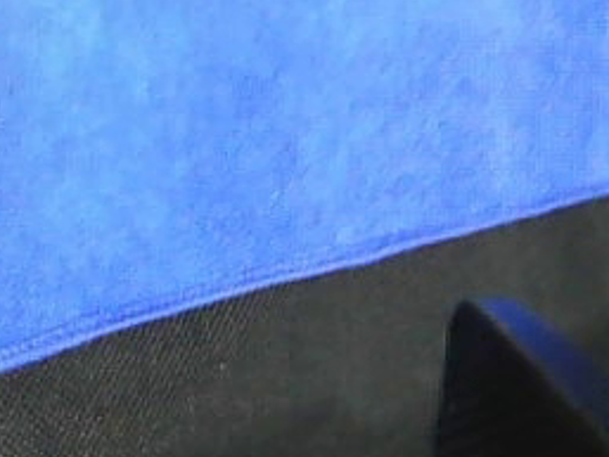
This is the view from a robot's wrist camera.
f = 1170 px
Camera-to-spot at (193,119) range?
Answer: 11.7 inches.
Which of these is closer to the viewer: the spot at (10,401) or the spot at (413,219)?
Answer: The spot at (10,401) is closest.
Given the spot at (124,384) and the spot at (432,306), return the one farther from the camera.
Answer: The farther one is the spot at (432,306).
